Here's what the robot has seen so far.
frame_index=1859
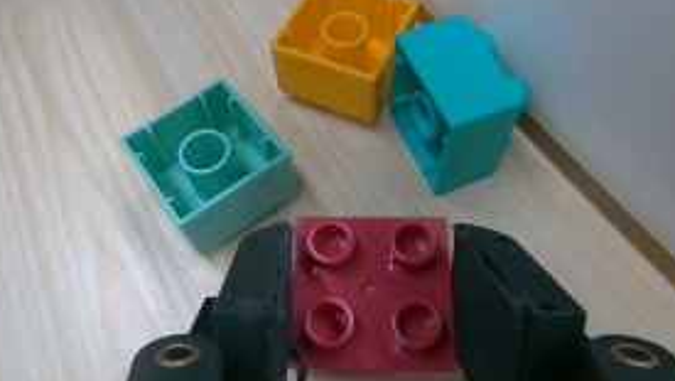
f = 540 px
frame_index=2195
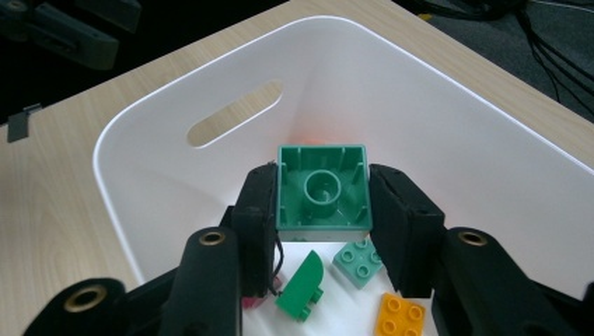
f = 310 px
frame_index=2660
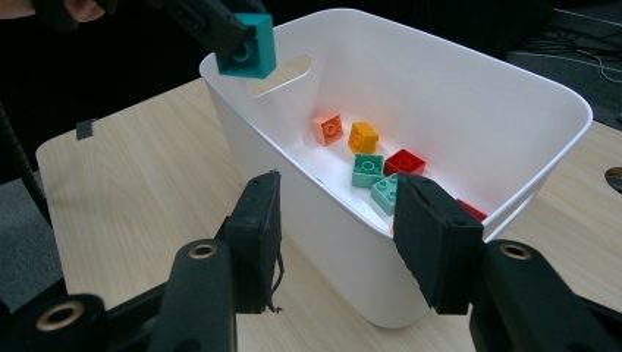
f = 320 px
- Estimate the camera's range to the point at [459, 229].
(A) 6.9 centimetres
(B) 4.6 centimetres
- A
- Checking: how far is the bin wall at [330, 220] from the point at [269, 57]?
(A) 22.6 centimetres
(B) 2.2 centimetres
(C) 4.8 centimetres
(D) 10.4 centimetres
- D
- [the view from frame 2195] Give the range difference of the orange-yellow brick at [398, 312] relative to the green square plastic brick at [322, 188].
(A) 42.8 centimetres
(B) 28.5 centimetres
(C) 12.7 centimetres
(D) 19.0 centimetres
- C
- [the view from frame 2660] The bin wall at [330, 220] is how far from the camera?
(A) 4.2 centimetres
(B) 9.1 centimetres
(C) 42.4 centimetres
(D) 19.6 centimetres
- D
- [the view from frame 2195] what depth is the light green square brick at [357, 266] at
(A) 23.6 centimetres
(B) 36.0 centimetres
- A
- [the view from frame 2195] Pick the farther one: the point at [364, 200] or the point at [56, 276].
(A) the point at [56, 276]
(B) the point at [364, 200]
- A
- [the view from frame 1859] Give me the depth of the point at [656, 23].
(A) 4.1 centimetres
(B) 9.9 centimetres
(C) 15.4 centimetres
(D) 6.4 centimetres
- B
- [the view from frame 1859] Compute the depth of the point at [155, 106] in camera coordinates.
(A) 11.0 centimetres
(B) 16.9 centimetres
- B
